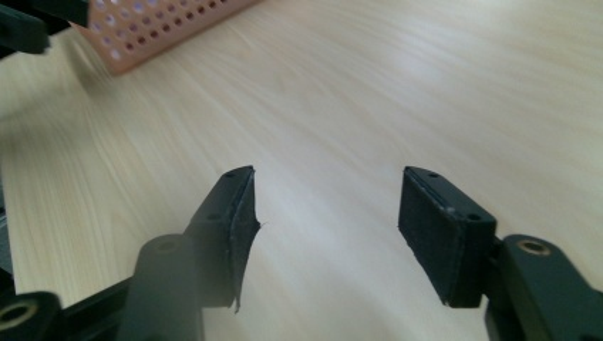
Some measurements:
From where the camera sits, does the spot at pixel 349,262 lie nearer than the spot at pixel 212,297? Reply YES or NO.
NO

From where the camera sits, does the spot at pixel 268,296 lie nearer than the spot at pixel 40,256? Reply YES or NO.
YES

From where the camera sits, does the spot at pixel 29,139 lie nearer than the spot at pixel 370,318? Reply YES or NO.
NO

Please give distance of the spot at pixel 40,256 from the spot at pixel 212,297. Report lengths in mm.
216 millimeters

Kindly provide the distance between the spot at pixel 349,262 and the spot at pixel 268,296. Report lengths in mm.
49 millimeters

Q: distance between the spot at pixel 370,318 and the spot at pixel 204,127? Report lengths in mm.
196 millimeters

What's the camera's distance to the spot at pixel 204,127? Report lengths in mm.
265 millimeters

